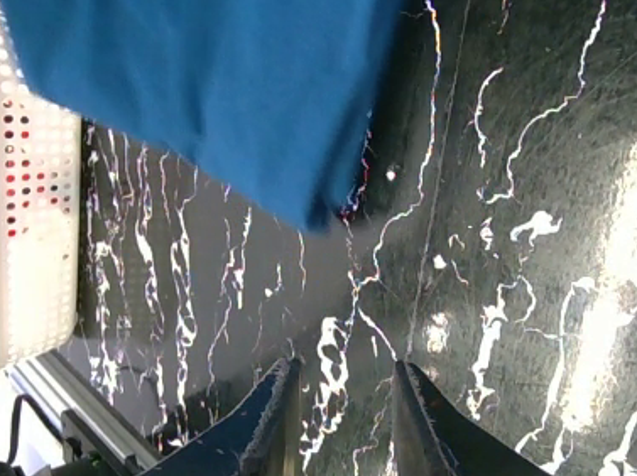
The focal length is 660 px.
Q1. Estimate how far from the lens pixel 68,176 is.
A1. 0.576 m

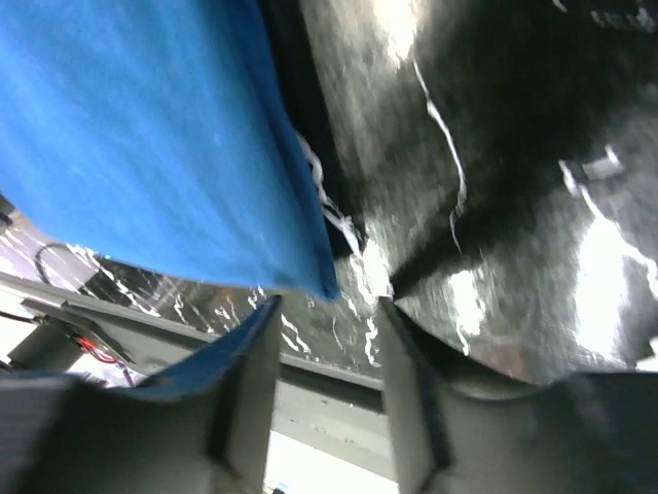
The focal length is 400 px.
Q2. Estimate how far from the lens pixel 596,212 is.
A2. 0.089 m

